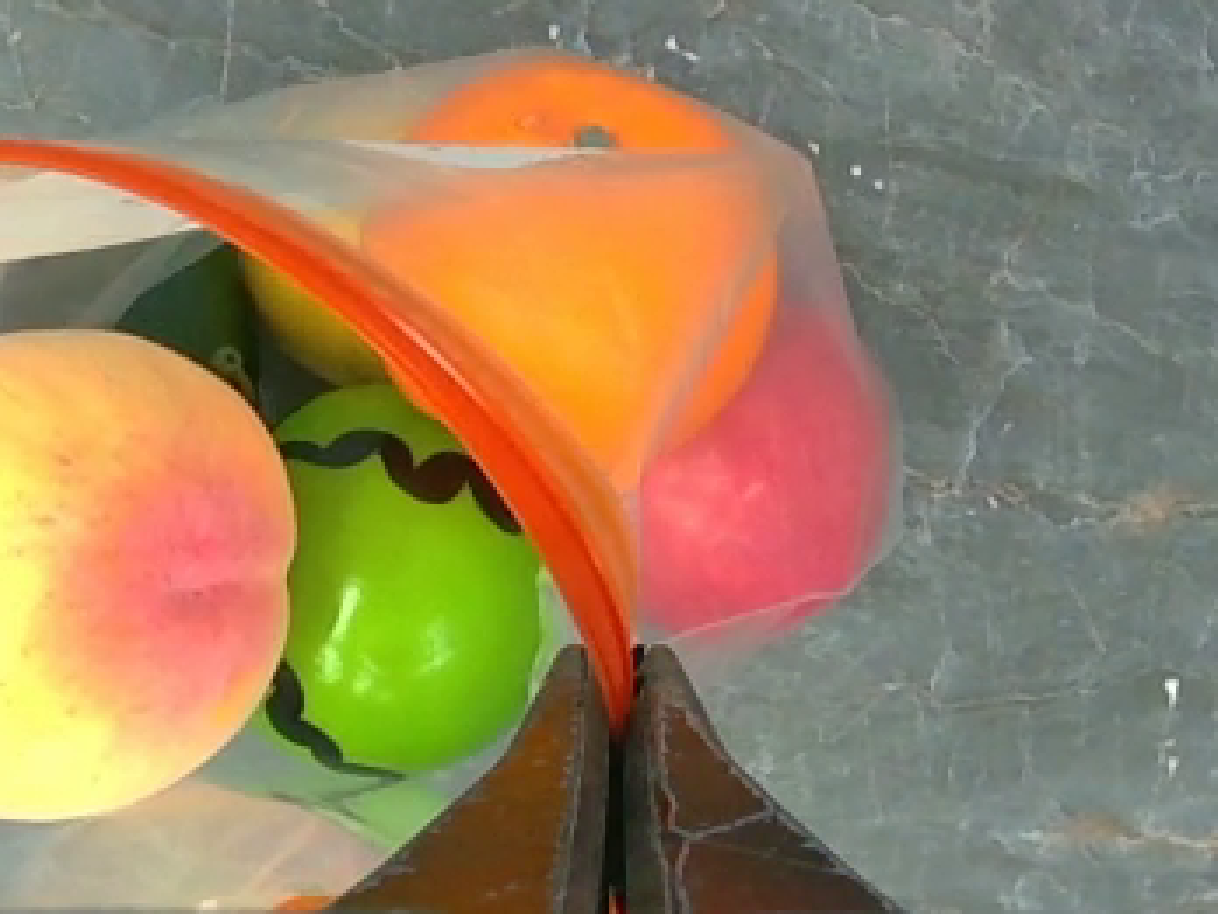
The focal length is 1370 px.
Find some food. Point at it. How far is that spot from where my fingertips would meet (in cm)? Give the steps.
Where the fingertips would meet: pixel (619, 663), depth ~ 14.9 cm
Food: pixel (50, 530), depth ~ 20.9 cm
Forward = object depth - fingertip depth = 20.9 - 14.9 = 6.0 cm
Right of the fingertips ~ -8.8 cm
Down from the fingertips ~ -1.3 cm
Total distance = sqrt(forward**2 + right**2 + down**2) = sqrt(6.0**2 + (-8.8)**2 + (-1.3)**2) = 10.7 cm
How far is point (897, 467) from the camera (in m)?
0.382
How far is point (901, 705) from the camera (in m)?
0.399
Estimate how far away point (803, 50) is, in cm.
36.6
